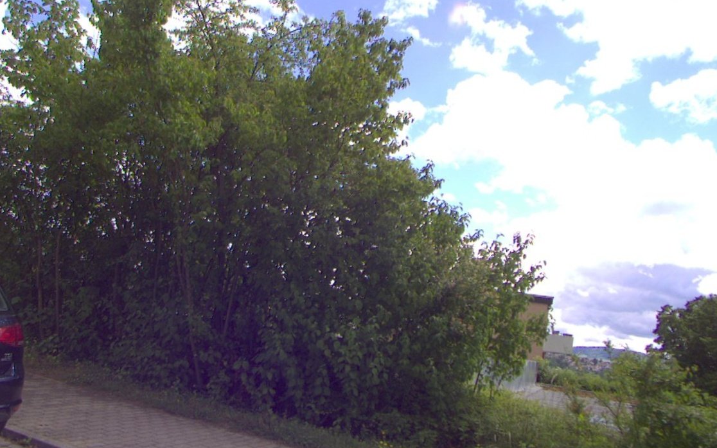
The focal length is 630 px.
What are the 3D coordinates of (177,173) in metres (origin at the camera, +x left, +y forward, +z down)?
(2.10, 7.27, -0.56)

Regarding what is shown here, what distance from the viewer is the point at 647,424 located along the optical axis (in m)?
6.24

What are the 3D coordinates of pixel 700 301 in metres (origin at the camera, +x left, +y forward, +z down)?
(-26.94, 53.10, 6.05)

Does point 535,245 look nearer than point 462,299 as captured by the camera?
No

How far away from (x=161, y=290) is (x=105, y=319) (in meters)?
1.23

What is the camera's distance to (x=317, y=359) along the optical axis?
7315mm

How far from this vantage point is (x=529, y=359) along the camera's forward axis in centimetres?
746

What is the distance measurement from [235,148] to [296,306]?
10.3ft

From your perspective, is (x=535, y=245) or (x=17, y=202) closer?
(x=535, y=245)

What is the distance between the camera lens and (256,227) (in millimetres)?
7745

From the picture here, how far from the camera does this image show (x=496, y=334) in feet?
22.5

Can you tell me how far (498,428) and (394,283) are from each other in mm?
1801

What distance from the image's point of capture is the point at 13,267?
940cm

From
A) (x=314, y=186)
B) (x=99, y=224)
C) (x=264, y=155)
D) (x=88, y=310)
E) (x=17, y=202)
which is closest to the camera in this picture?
(x=314, y=186)

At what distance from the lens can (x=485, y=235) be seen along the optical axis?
28.0 ft

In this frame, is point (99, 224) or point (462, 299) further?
point (99, 224)

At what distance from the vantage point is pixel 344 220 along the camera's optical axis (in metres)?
8.09

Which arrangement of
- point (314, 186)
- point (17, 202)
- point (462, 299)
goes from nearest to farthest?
1. point (314, 186)
2. point (462, 299)
3. point (17, 202)

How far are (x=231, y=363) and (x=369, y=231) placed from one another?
2.33 metres

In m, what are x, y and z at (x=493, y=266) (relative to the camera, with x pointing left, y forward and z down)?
(-1.56, 7.62, 0.49)

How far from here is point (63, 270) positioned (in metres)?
9.65

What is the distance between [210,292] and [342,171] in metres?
3.41

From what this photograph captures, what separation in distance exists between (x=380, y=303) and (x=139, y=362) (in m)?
3.24
